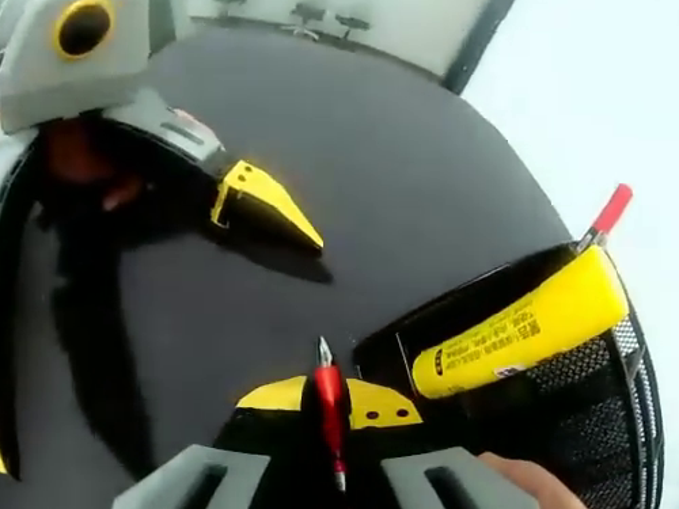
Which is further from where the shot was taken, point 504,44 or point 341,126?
point 504,44

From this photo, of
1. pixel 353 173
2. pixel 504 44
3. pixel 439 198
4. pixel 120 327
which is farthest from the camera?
pixel 504 44

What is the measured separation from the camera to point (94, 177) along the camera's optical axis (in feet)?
0.353

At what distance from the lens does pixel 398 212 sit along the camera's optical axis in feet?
0.731

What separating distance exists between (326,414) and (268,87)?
0.322 m

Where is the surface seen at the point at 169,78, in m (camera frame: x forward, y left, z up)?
(0.240, 0.193, 0.201)

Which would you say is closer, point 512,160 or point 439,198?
point 439,198

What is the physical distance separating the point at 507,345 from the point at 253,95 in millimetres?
305

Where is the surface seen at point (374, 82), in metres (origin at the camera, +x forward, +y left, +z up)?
(0.415, -0.059, 0.286)

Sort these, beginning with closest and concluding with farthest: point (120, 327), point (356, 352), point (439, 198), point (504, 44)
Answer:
point (120, 327) → point (356, 352) → point (439, 198) → point (504, 44)

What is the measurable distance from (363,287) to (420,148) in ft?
0.718

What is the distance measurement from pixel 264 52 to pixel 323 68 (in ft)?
0.340

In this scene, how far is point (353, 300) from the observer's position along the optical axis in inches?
6.33

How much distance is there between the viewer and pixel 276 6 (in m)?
0.465

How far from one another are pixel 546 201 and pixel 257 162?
0.484m

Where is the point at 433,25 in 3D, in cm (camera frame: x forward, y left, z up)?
(52.4, -24.3, 57.5)

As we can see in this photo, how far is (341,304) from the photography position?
6.16 inches

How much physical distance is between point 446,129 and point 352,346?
38.3cm

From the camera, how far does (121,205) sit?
13.2 centimetres

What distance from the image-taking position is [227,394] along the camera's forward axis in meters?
0.109

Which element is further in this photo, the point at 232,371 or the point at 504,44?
the point at 504,44

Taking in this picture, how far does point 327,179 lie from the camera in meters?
0.216

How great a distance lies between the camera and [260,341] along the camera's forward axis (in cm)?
12.8
